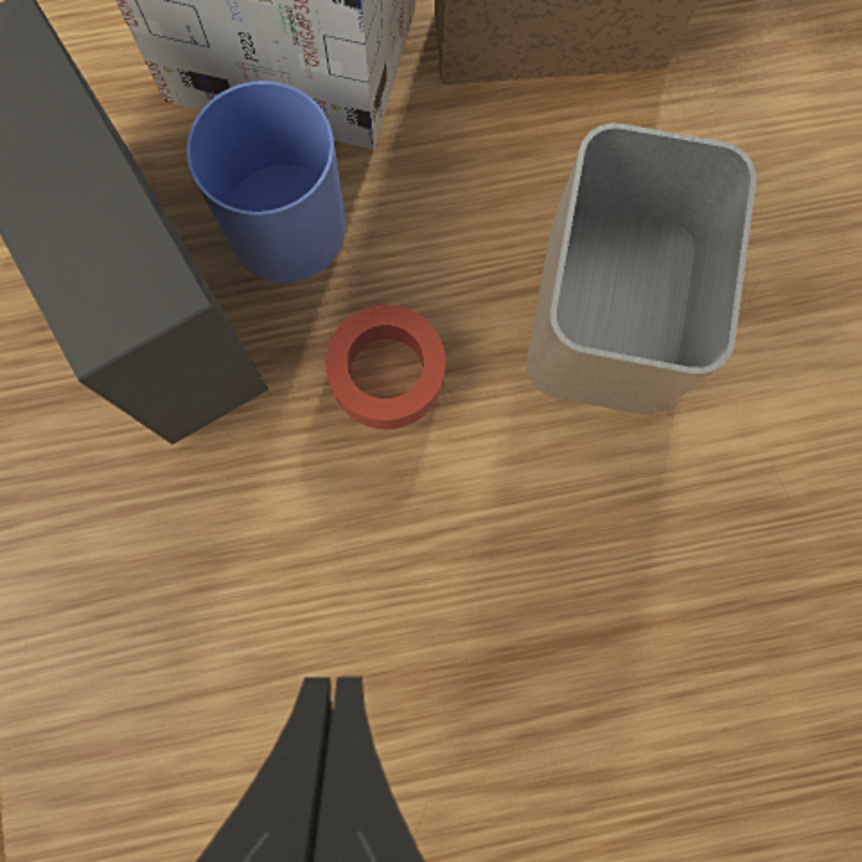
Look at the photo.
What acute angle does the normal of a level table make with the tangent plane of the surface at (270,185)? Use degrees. ~90°
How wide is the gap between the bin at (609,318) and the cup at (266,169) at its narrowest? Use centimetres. ~9.0 centimeters
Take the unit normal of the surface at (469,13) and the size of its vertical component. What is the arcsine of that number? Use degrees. ~0°
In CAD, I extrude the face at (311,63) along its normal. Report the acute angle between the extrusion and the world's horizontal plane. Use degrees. ~0°
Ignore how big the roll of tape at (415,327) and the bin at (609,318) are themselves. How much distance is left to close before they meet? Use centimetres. ~3.6 centimeters
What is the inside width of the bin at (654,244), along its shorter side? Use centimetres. ~6.2 centimeters
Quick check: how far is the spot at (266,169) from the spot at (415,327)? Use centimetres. ~10.4 centimeters
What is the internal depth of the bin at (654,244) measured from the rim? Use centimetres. ~6.4 centimeters
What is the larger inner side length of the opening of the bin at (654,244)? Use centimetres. ~8.8 centimeters
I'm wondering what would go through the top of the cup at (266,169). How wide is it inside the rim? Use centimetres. ~5.3 centimeters
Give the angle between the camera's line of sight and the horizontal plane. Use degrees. ~78°
